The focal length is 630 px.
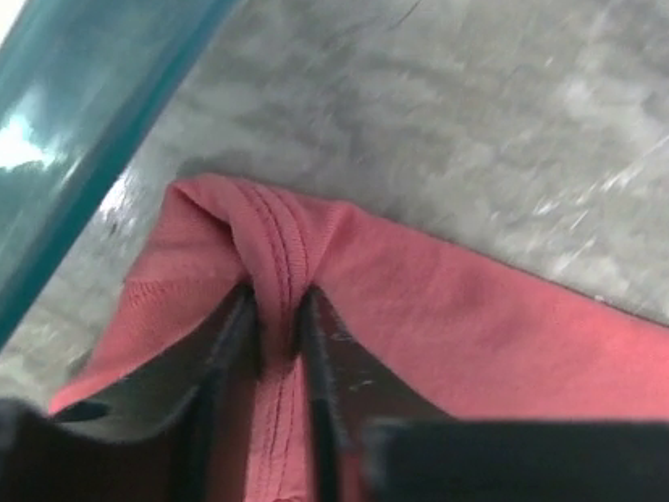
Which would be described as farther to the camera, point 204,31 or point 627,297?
point 627,297

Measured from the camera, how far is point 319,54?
5.39 inches

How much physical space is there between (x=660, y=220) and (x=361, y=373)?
0.11 metres

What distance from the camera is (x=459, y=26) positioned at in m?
0.14

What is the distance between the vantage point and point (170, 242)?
14.6cm

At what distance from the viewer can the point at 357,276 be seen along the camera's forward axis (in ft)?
0.51

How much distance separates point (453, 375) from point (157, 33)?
113 millimetres

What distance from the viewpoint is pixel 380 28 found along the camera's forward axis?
0.449ft

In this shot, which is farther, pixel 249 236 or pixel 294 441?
pixel 294 441

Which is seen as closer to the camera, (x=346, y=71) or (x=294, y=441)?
(x=346, y=71)

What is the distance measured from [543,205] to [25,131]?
0.400 feet

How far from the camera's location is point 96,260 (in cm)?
14.8

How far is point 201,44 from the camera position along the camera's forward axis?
0.433 feet

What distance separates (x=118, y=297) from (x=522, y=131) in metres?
0.10

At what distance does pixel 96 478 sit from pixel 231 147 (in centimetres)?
9.7

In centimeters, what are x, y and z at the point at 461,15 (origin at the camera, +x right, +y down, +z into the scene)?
(2.8, -5.2, 13.8)

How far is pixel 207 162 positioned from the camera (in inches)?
5.62

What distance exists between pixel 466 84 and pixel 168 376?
0.10 m

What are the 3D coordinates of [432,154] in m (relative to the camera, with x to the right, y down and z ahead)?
(0.023, -0.023, 0.150)

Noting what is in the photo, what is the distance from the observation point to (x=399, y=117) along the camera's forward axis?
145 mm

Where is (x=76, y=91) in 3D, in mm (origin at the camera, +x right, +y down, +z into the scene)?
(-54, -33, 128)
